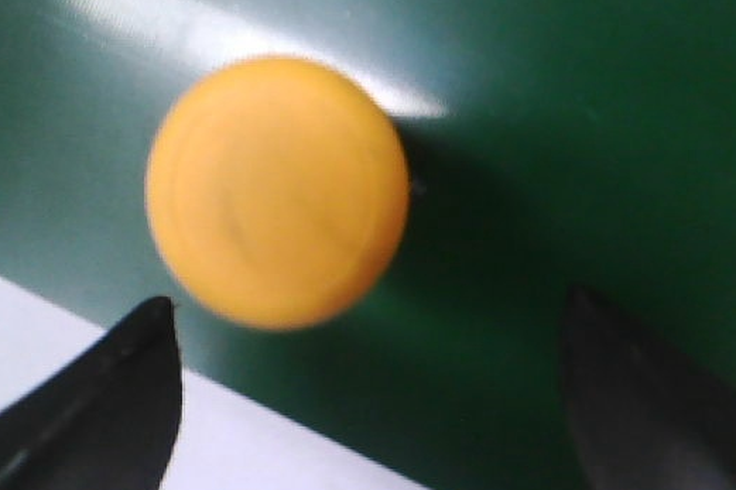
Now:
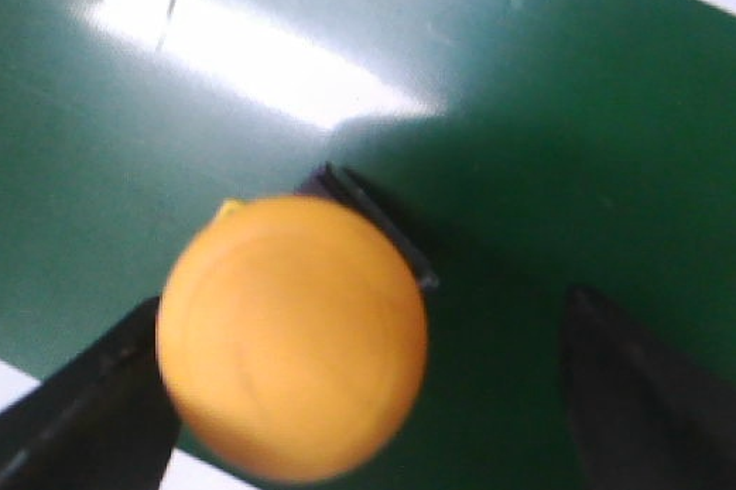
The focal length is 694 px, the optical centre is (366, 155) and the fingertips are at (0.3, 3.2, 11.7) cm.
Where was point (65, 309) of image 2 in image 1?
[59, 225]
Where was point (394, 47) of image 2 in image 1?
out of view
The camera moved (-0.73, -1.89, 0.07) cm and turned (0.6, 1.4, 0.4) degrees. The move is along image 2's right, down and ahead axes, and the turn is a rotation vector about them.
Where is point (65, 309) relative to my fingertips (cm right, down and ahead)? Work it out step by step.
Match in image 1: (59, 225)
Lens distortion: small
Without the rotation = (59, 225) rotated by (-0.6, -1.4, -0.4) degrees = (39, 235)
Parallax in y = 235 - 309 = -74 px
Pixels from centre = 235 - 155 = 80 px
Depth = (focal length * move down - pixels from centre * move ahead) / parallax = (694 * (-1.89) - 80 * 0.07) / (-74) = (-1311.66 - 5.6) / (-74) = -1317.26 / (-74) = 17.8 cm
Right of the camera = (x - centre x) * depth / focal length = (65 - 366) * 17.8 / 694 = -7.7 cm
Down from the camera = (y - centre y) * depth / focal length = (309 - 155) * 17.8 / 694 = 3.9 cm
Offset = (right, down, depth) - fingertips = (-7.7, 3.9, 17.8) - (0.3, 3.2, 11.7) = (-8.0, 0.7, 6.1) cm
If I closed now, would that point be between the fingertips? no
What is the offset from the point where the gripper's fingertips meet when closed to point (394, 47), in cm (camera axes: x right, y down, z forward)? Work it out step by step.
Match in image 1: out of view, so can't triangulate
Depth: about 17.0 cm
Right of the camera = (x - centre x) * depth / focal length = (394 - 366) * 17.0 / 694 = 0.7 cm
Down from the camera = (y - centre y) * depth / focal length = (47 - 155) * 17.0 / 694 = -2.6 cm
Offset = (right, down, depth) - fingertips = (0.7, -2.6, 17.0) - (0.3, 3.2, 11.7) = (0.4, -5.8, 5.3) cm
If I closed now, would that point be between the fingertips? no
